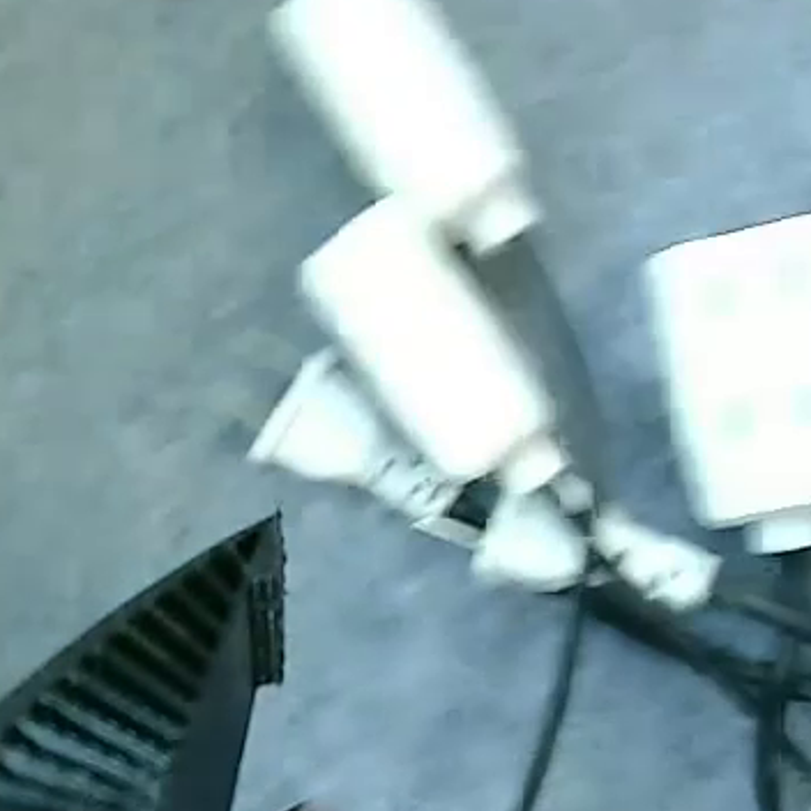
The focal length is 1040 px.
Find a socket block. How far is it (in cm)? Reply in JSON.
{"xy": [766, 374], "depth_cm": 17.5}
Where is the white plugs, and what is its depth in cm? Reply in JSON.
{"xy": [420, 339], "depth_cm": 17.9}
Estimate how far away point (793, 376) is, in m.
0.174
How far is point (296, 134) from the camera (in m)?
0.214
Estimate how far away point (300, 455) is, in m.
0.206
